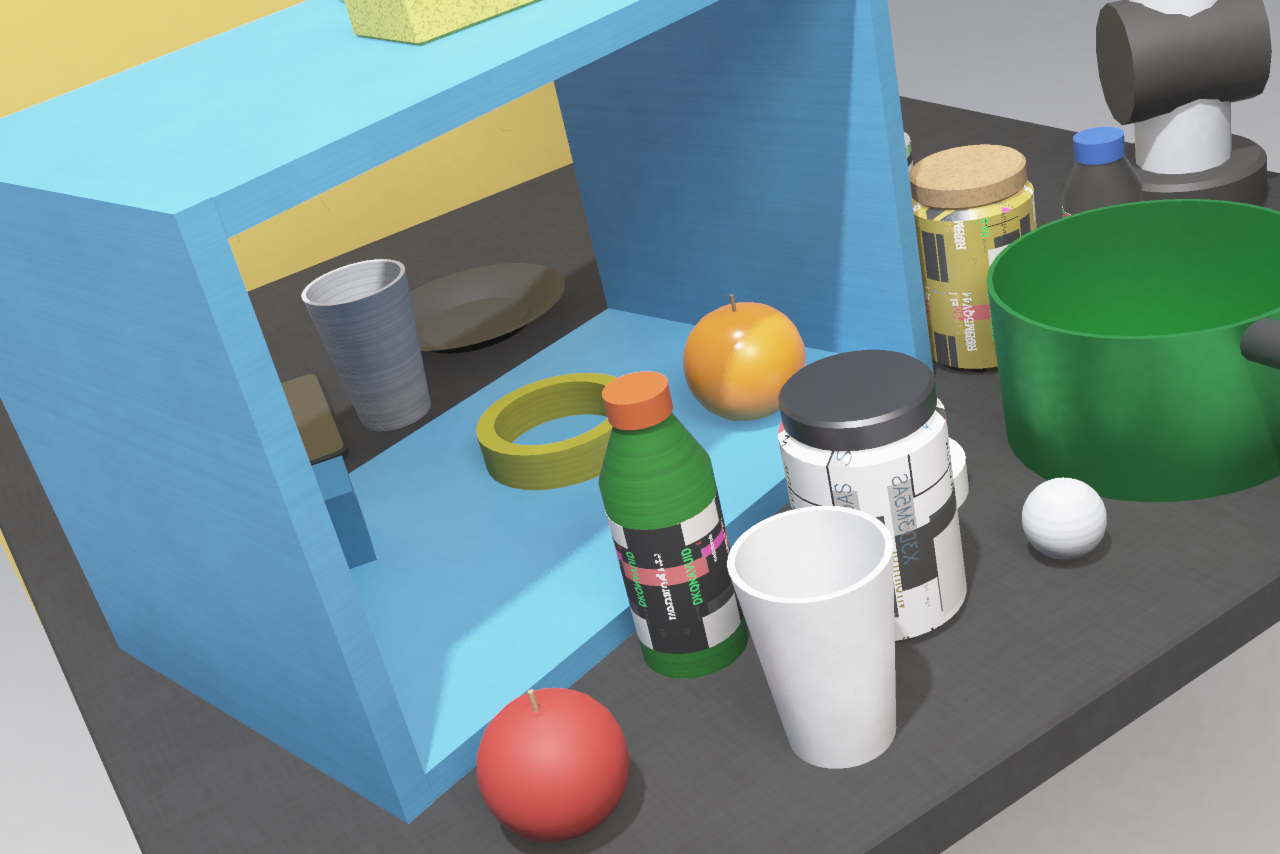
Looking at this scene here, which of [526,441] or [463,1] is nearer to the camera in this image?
[463,1]

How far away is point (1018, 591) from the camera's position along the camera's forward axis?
69.5cm

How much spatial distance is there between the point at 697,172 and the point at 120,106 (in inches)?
14.56

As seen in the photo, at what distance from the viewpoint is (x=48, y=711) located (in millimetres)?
2165

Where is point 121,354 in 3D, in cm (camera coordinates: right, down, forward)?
(-21.5, -3.0, 60.0)

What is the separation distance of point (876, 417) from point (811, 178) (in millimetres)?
276

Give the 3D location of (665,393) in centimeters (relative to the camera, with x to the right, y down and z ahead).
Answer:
(1.1, -1.5, 63.7)

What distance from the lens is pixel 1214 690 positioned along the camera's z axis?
1701 mm

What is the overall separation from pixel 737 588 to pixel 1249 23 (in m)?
0.606

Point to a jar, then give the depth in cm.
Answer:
(881, 469), 62.8 cm

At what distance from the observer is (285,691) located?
665mm

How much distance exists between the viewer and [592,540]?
783mm

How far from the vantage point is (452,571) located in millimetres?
785

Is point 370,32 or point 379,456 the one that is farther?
point 379,456

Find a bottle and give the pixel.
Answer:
(668,533)

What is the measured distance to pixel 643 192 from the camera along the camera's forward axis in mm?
963

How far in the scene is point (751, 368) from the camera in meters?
0.820

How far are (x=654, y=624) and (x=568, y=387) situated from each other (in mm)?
260

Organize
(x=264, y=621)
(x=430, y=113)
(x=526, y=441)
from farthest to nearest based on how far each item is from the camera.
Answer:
(x=526, y=441), (x=264, y=621), (x=430, y=113)
